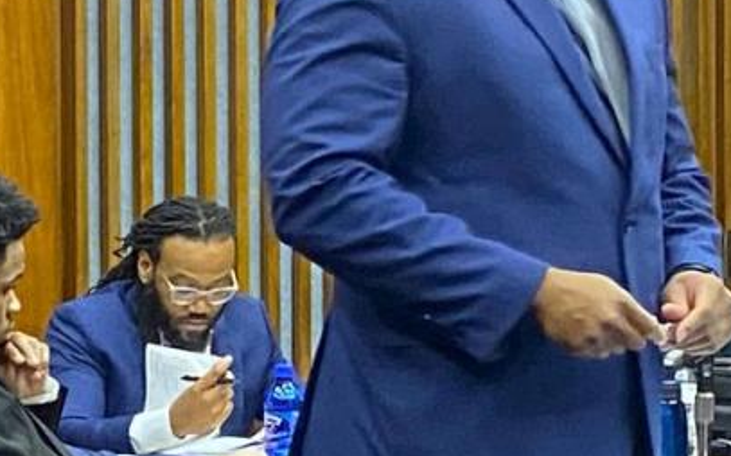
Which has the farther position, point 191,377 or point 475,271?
point 191,377

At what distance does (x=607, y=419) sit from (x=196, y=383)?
1.52 meters

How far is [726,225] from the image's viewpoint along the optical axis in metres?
7.76

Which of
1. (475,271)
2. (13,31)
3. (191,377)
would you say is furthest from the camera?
(13,31)

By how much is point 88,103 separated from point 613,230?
4.17 metres

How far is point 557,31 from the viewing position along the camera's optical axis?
8.62 ft

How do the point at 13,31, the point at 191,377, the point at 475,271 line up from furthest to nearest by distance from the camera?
the point at 13,31
the point at 191,377
the point at 475,271

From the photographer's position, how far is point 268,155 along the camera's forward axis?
8.50 ft

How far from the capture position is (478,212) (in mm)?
2592

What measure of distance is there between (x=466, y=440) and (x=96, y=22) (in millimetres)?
4324

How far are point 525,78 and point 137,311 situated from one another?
101 inches

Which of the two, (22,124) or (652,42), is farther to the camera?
(22,124)

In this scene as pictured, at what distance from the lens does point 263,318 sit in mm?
5290

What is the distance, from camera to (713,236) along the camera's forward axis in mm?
2826

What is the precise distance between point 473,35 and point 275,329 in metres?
4.39

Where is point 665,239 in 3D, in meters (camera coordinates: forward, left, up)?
(2.80, -0.31, -0.01)

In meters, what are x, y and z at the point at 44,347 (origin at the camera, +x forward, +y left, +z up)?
(4.00, 0.47, -0.17)

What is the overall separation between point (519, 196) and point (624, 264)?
5.6 inches

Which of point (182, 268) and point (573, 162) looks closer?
point (573, 162)

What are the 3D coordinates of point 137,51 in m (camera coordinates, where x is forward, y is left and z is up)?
(6.78, 0.57, 0.44)

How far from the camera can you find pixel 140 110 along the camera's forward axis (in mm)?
6750

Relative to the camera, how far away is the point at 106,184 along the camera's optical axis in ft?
22.0

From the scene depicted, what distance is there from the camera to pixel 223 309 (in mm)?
5155
